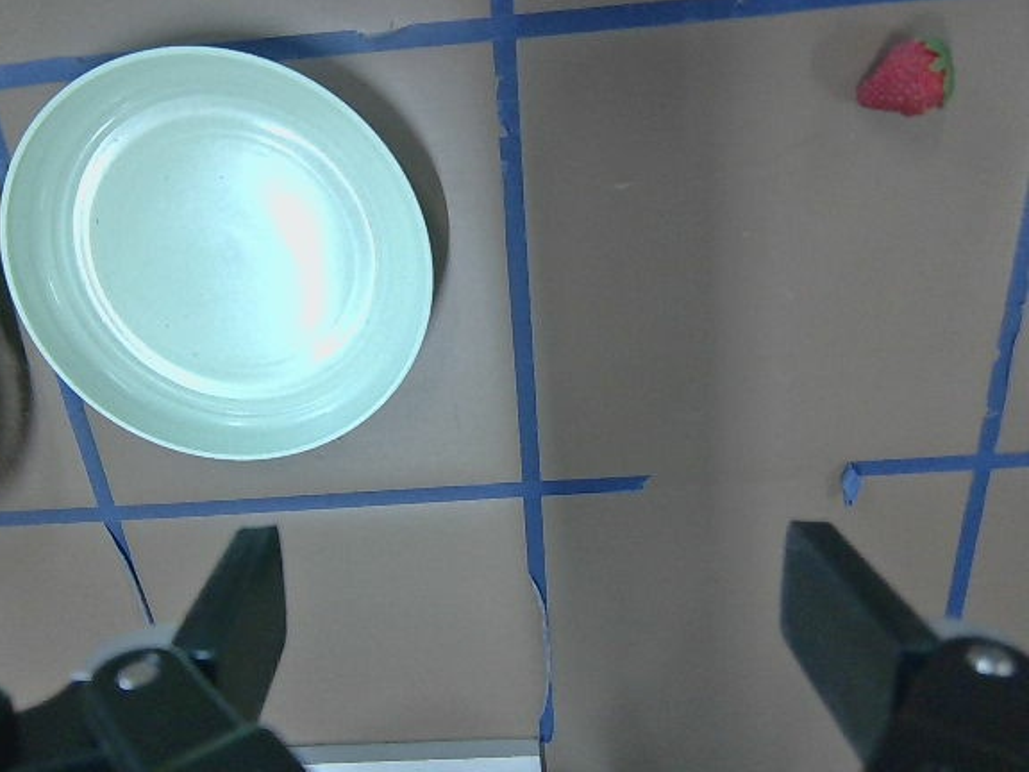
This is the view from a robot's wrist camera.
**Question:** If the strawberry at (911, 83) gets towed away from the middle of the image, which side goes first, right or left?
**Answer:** right

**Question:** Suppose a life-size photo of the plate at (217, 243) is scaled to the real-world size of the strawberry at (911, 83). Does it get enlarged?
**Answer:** no

